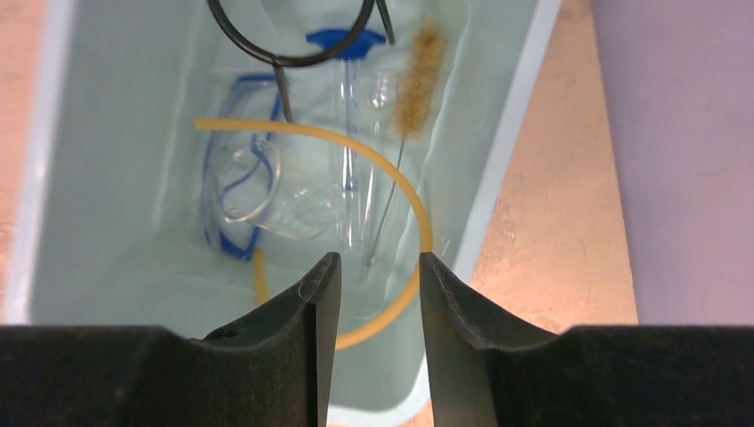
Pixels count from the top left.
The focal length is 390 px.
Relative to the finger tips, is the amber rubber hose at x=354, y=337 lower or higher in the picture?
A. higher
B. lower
B. lower

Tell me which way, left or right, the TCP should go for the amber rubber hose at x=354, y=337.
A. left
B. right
A. left

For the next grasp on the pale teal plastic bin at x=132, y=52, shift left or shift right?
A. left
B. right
A. left

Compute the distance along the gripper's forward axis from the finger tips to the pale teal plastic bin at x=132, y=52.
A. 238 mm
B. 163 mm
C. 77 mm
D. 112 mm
D. 112 mm

